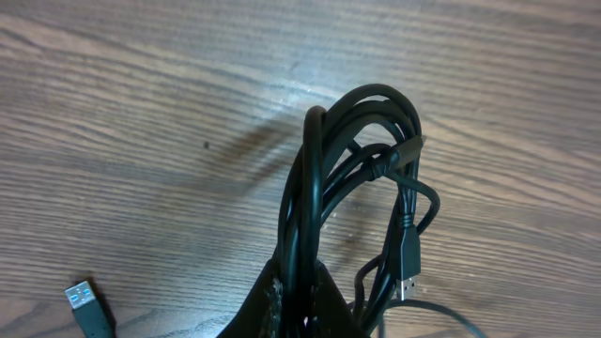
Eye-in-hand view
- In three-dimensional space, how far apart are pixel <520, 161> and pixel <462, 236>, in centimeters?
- Somewhere around 7.8 centimeters.
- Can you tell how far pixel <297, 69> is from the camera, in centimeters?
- About 20.2 centimeters from the camera.
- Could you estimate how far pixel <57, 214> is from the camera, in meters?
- Its depth is about 0.181 meters.
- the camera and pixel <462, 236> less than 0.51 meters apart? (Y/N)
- Y
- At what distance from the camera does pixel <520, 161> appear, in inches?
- Its depth is about 9.6 inches.
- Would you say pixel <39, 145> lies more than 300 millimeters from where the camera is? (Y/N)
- N
